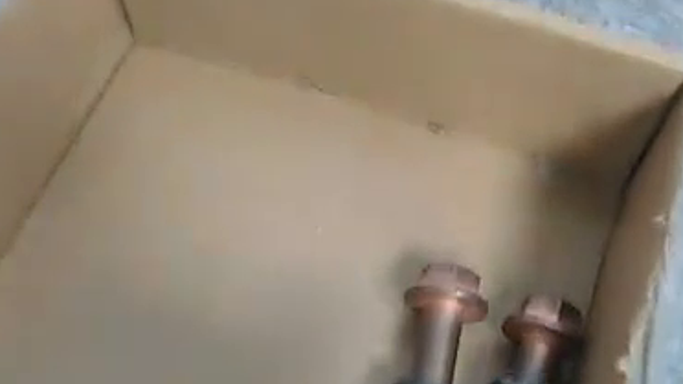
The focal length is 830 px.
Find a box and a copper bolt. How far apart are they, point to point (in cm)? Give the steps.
Box: pixel (167, 204), depth ~ 22.2 cm
Copper bolt: pixel (445, 300), depth ~ 19.7 cm
Offset across the image ~ 7.7 cm
Depth offset = 22.2 - 19.7 = 2.5 cm
Distance = sqrt(offset across the image**2 + depth offset**2) = sqrt(7.7**2 + 2.5**2) = 8.1 cm
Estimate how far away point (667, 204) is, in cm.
17.1
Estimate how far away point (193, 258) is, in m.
0.22
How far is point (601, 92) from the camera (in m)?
0.20
